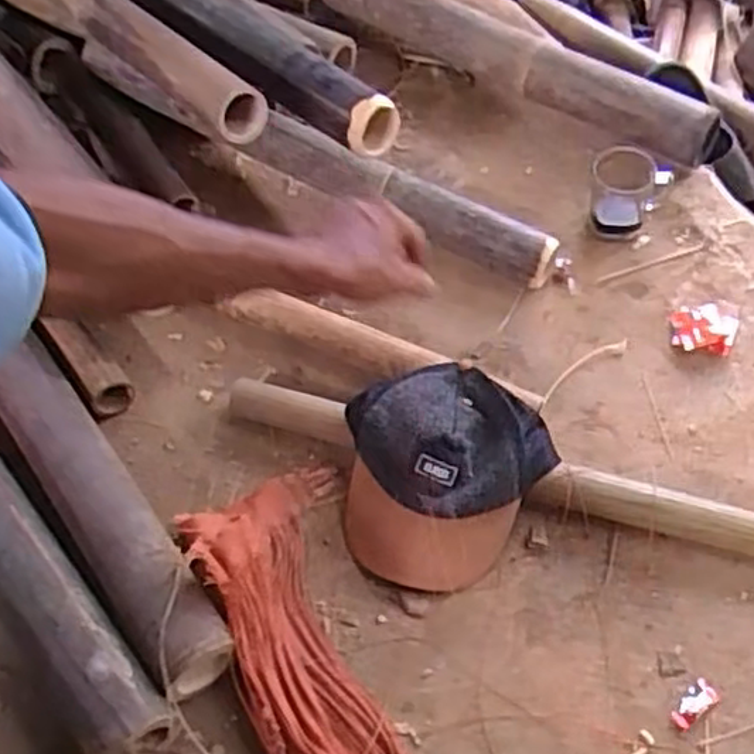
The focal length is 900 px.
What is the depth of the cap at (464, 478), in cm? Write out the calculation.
Edges: (450, 362), (450, 593)
True span ≈ 22.7 cm
Span in pixels = 593 - 362 = 231 px
Depth = focal length · true span / span in pixels = 900 · 22.7 / 231 = 88.4 cm
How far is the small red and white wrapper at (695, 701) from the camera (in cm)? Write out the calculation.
Edges: (671, 723), (713, 686)
True span ≈ 5.0 cm
Span in pixels = √((713 - 671)² + (723 - 686)²) = 56 px
Depth = focal length · true span / span in pixels = 900 · 5.0 / 56 = 80.4 cm
